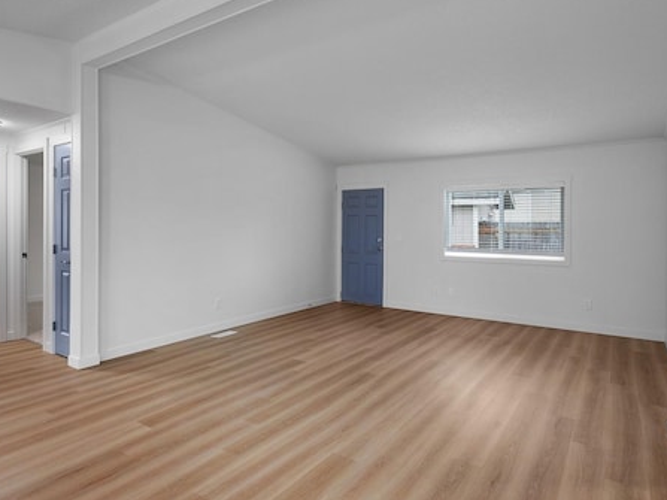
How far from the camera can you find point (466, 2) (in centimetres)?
273

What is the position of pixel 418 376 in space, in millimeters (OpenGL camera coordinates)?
(759, -1116, -3806)

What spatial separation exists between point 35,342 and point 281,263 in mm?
3095

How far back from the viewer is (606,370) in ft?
12.8

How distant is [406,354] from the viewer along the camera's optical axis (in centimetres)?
448

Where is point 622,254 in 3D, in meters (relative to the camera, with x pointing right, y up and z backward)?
(3.55, -0.05, -5.11)

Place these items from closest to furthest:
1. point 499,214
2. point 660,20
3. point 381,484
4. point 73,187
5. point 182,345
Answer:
point 381,484 < point 660,20 < point 73,187 < point 182,345 < point 499,214

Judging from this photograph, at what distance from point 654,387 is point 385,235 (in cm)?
420

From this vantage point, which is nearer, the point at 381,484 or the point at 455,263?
the point at 381,484

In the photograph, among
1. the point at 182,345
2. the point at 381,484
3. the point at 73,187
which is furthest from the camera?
the point at 182,345

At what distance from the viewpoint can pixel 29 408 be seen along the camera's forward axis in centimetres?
315

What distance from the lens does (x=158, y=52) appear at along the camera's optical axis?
13.0 ft

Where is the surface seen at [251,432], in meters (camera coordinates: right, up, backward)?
(-0.52, -1.16, -2.80)

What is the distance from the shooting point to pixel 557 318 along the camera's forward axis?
5.56m

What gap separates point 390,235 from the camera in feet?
22.9

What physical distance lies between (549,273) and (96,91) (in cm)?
566

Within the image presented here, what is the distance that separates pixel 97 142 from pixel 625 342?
6.02 m

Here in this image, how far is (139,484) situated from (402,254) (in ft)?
17.1

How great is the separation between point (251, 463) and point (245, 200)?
3.80 metres

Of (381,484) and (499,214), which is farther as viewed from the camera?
(499,214)

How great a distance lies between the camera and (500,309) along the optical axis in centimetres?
597

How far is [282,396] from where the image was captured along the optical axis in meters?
3.37

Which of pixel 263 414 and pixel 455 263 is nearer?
pixel 263 414
